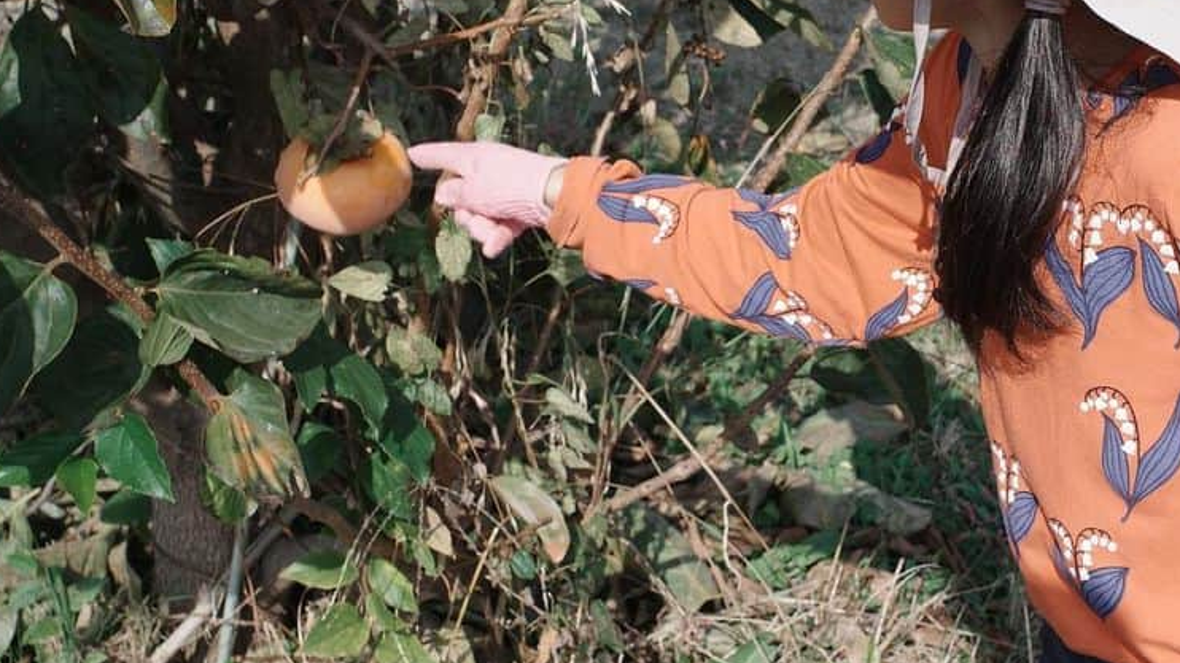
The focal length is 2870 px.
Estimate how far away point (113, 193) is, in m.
1.921
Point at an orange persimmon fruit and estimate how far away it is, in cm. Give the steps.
Location: (344, 188)
Edge pixels: (275, 194), (411, 178)
Span in the image = sqrt((411 - 275)^2 + (194 - 178)^2) = 137 px
Actual span: about 7.9 cm
Distance from the camera = focal length * actual span / span in the image = 2870 * 7.9 / 137 = 165.5 cm
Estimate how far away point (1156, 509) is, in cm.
146.8
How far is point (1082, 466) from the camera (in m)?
1.487
